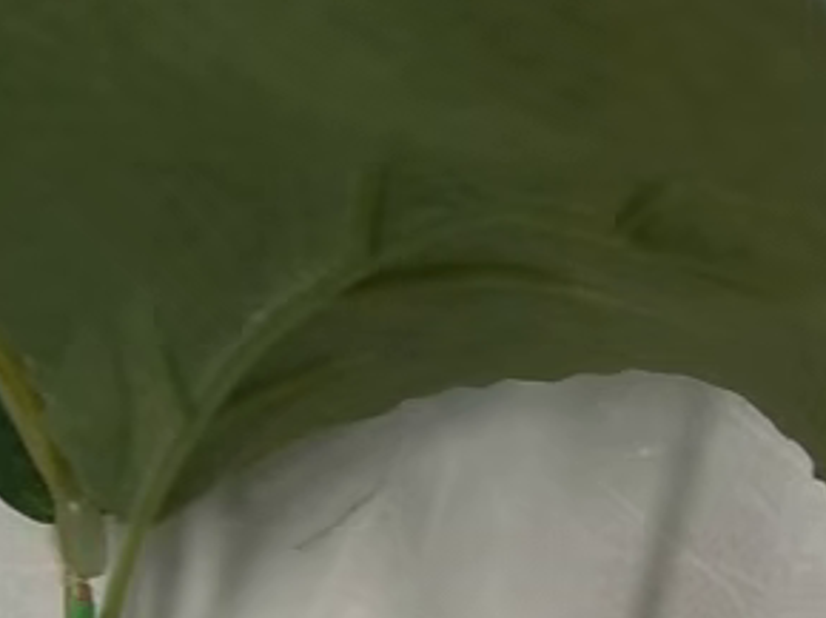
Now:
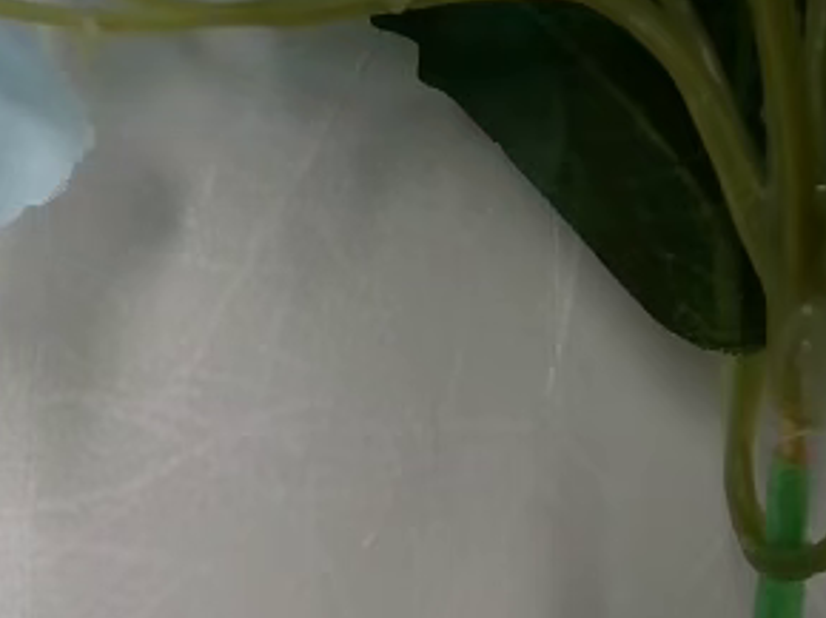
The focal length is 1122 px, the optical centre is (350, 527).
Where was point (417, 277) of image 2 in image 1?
out of view
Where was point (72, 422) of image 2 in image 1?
out of view
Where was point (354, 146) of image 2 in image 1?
out of view
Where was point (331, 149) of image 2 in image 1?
out of view
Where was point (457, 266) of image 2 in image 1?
out of view
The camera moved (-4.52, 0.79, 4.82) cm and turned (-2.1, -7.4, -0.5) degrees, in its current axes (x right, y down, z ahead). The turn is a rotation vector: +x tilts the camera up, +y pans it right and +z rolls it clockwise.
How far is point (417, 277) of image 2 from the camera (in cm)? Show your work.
In image 1: out of view, so can't triangulate
Depth by eye ≈ 9.8 cm
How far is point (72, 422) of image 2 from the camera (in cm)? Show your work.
In image 1: out of view, so can't triangulate
Depth by eye ≈ 9.9 cm
